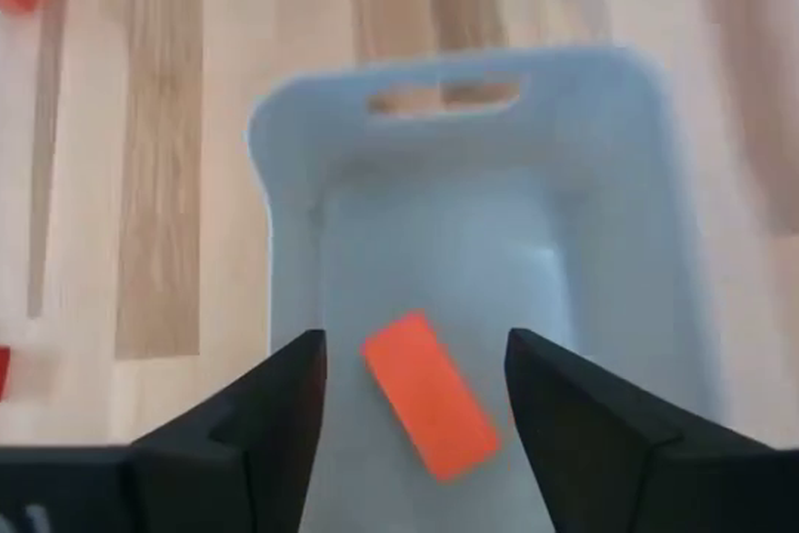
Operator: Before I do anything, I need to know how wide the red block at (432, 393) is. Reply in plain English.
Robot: The red block at (432, 393) measures 28 millimeters across.
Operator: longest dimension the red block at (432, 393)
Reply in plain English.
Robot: At its longest, the red block at (432, 393) measures roughly 58 millimeters.
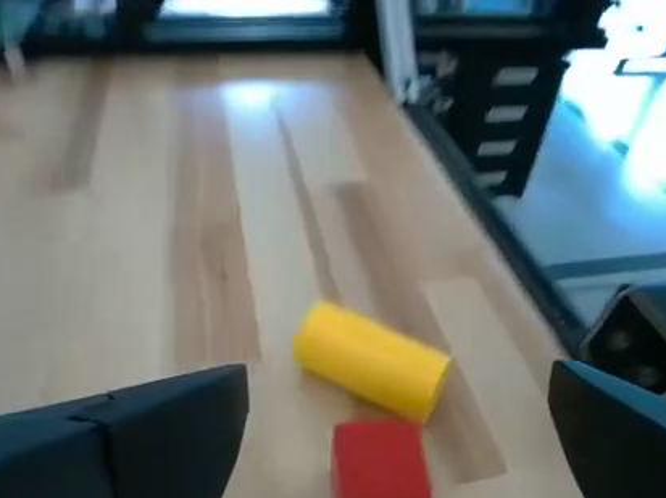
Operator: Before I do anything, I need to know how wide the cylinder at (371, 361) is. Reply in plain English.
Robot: The cylinder at (371, 361) measures 30 millimeters across.
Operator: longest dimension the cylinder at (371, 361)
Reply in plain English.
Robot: At its longest, the cylinder at (371, 361) measures roughly 63 millimeters.
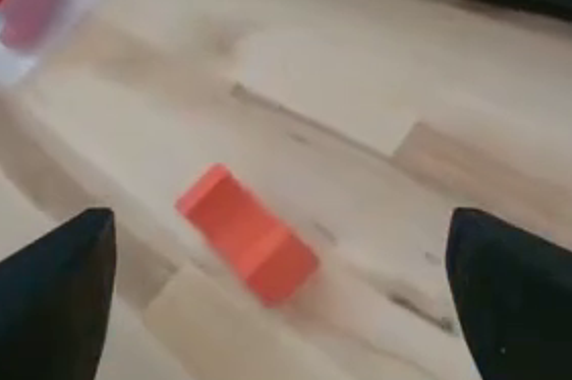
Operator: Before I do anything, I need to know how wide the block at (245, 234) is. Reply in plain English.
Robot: The block at (245, 234) measures 31 millimeters across.
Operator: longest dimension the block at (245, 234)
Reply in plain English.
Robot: At its longest, the block at (245, 234) measures roughly 67 millimeters.
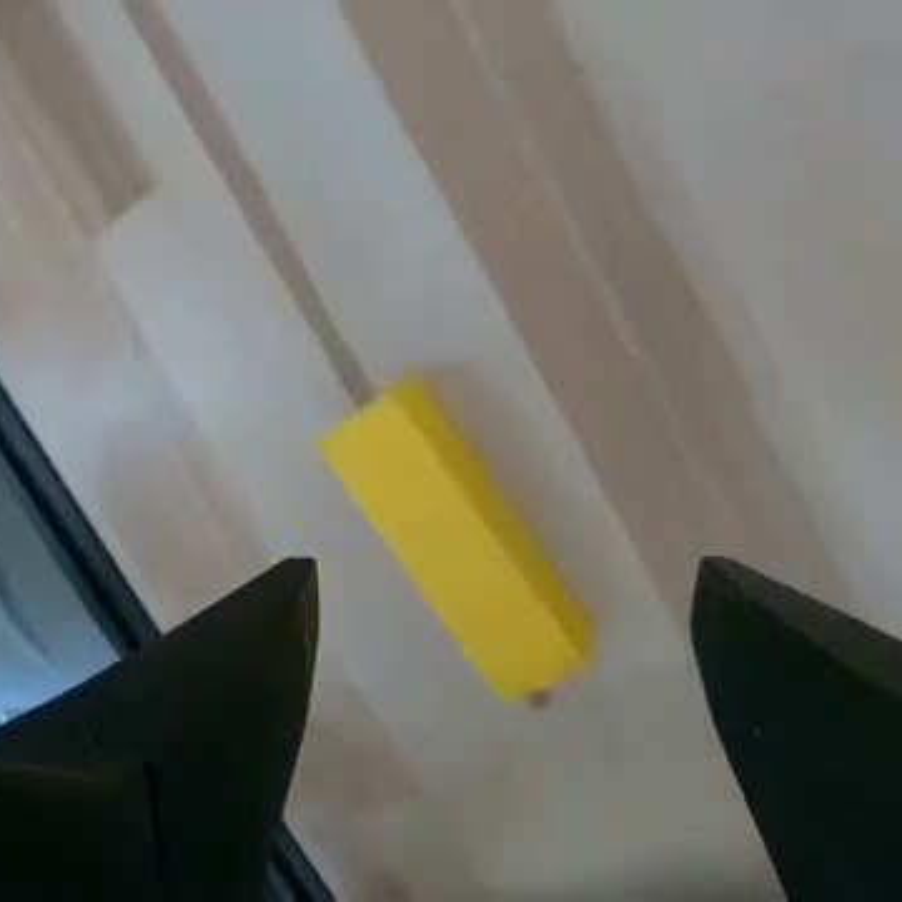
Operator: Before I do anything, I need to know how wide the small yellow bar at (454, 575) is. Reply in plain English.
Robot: The small yellow bar at (454, 575) measures 27 millimeters across.
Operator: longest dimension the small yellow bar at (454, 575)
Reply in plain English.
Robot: At its longest, the small yellow bar at (454, 575) measures roughly 74 millimeters.
